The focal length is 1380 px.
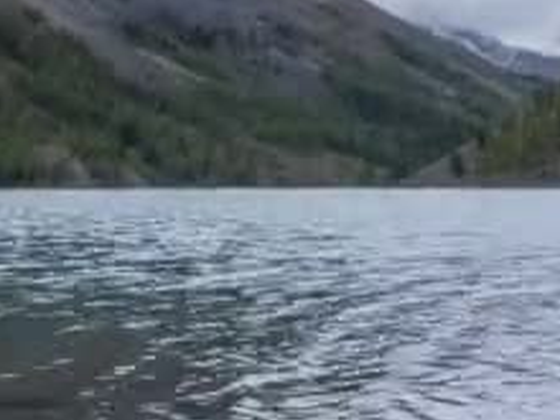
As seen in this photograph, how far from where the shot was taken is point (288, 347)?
1313 inches

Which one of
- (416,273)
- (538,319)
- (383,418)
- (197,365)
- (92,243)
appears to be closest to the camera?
(383,418)

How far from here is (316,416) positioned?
24.8m

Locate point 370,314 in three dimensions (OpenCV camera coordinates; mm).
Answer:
(2648, 3058, 40270)

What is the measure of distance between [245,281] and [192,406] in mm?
26476

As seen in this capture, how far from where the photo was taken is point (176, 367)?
3031cm

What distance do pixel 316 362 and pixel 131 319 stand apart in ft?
32.3

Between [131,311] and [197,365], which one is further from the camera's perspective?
[131,311]

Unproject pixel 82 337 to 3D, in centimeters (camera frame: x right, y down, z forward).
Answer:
(-500, 325, 3556)

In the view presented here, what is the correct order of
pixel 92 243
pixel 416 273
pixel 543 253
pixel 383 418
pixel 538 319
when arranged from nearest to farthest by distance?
1. pixel 383 418
2. pixel 538 319
3. pixel 416 273
4. pixel 543 253
5. pixel 92 243

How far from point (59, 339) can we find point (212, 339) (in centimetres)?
383

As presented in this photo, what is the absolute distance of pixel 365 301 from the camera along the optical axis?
44.0 metres

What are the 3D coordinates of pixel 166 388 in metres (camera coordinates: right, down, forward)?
(-2.25, 3.56, 27.76)

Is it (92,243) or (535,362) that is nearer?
(535,362)

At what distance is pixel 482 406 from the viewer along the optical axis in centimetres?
2561

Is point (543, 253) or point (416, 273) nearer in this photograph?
point (416, 273)

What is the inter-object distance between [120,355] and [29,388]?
176 inches

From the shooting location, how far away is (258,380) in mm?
28521

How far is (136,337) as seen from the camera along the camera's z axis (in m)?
35.5

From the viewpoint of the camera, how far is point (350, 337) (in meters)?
35.3

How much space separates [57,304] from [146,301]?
9.15 feet

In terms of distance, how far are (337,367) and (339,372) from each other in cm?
72

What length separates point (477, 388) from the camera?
27.6 meters
